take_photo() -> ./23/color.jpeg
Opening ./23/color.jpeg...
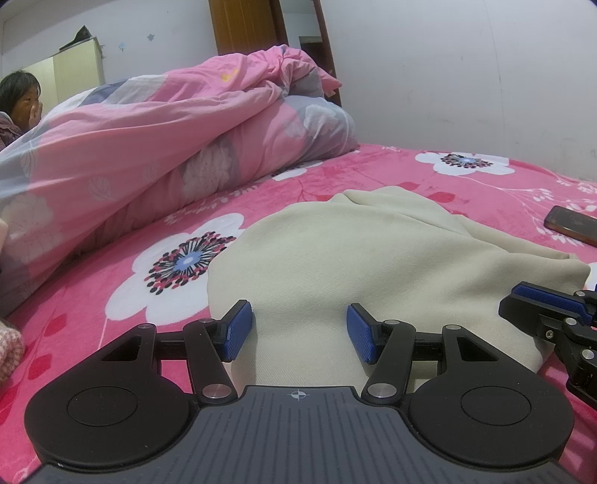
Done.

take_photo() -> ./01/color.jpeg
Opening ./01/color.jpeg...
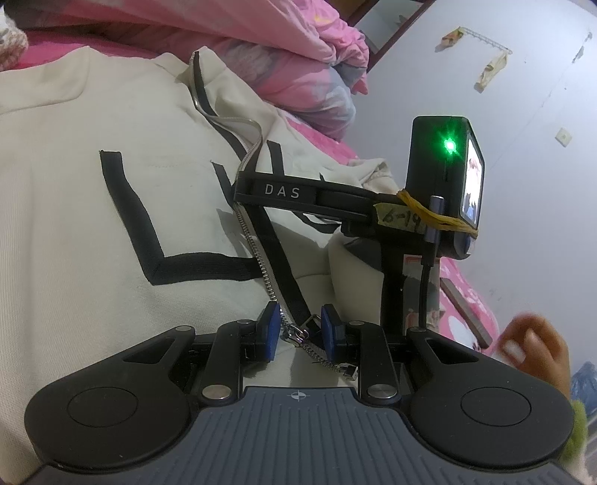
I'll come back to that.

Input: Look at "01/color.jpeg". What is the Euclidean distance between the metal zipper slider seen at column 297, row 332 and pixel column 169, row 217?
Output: 9.7 centimeters
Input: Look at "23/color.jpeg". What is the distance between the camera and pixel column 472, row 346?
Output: 7.9 centimeters
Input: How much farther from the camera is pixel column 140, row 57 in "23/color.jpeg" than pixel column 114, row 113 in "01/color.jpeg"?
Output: 152.3 centimeters
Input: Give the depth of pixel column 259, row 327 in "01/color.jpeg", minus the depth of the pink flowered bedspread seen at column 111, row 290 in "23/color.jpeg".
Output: -23.4 centimeters
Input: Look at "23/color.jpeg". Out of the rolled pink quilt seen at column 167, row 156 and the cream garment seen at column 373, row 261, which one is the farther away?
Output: the rolled pink quilt
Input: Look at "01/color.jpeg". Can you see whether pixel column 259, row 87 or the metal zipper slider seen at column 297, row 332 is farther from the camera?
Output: pixel column 259, row 87
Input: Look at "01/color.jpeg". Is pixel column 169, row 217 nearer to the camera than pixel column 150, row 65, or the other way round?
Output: pixel column 169, row 217
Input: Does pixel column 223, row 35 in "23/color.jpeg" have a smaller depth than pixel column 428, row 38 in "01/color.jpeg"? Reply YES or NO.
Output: NO
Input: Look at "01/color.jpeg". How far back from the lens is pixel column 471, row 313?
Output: 44.5 centimeters
